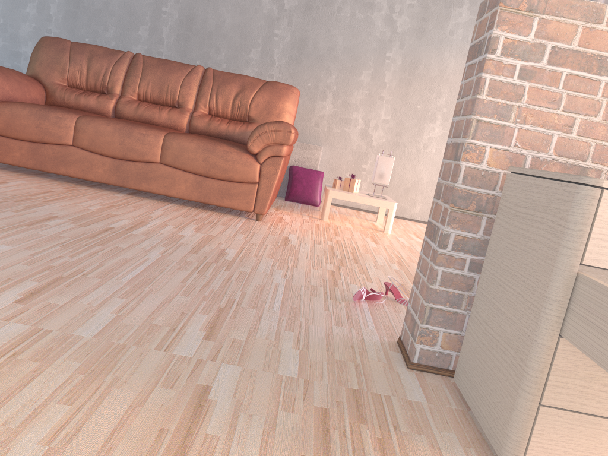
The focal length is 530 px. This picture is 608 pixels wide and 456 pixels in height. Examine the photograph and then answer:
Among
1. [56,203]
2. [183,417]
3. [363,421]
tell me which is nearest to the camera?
[183,417]

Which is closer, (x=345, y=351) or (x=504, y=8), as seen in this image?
(x=504, y=8)

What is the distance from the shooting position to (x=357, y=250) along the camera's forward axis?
3099mm

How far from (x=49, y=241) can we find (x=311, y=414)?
1383 mm

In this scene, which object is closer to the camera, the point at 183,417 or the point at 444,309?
the point at 183,417

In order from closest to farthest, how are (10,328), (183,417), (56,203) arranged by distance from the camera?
(183,417) < (10,328) < (56,203)

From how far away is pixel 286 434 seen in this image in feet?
3.45

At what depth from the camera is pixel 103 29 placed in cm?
488

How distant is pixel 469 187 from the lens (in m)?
1.42

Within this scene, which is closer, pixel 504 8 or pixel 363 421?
pixel 363 421

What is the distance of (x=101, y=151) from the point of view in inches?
130

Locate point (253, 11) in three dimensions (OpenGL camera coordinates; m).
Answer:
(-0.47, 1.98, -4.83)

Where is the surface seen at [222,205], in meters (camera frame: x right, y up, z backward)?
(-0.52, 0.15, -3.37)

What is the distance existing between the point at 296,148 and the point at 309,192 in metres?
0.44

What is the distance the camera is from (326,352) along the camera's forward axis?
4.93ft

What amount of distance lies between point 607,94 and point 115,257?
66.9 inches

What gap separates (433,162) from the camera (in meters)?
5.02

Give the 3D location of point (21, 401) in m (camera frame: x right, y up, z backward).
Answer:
(-0.53, -0.32, -0.98)

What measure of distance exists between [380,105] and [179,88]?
1.93 m

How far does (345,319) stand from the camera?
1.82 meters

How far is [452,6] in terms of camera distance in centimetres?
479

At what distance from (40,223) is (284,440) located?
1.72 m

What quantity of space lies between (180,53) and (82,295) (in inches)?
151
